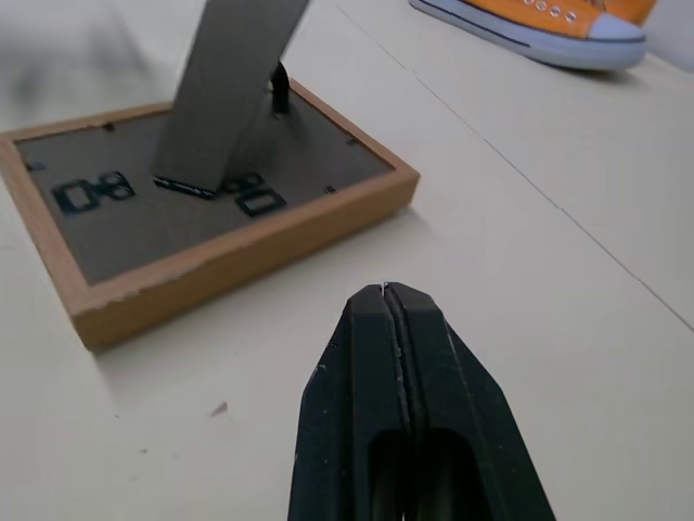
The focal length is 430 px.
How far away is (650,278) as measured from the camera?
0.776 ft

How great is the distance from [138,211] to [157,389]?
0.07 metres

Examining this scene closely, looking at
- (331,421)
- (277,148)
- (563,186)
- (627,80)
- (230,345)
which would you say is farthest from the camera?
(627,80)

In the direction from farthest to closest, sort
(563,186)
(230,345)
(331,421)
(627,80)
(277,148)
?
(627,80), (563,186), (277,148), (230,345), (331,421)

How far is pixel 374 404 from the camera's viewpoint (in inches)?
2.37

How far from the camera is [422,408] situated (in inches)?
2.37

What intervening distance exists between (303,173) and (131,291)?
0.314ft

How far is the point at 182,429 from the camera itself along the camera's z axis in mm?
141

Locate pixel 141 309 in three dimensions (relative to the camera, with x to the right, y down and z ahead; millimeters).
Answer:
(-72, 17, 151)

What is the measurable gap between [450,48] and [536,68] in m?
0.09

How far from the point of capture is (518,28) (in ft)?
1.43

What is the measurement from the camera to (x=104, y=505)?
0.12 metres

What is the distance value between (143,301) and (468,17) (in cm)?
47.2

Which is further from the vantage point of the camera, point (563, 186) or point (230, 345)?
point (563, 186)

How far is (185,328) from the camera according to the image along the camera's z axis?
16.7 cm

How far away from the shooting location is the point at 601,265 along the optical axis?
236 mm

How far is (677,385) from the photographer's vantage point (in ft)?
0.62

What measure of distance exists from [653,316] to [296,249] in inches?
7.24

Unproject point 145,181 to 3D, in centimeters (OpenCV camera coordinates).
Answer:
(-8.6, -3.5, 18.3)

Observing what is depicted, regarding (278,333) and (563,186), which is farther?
(563,186)

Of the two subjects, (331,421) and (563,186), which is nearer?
(331,421)

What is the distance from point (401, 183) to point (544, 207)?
4.26 inches

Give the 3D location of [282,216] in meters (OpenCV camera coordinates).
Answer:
(-0.026, -0.019, 0.180)
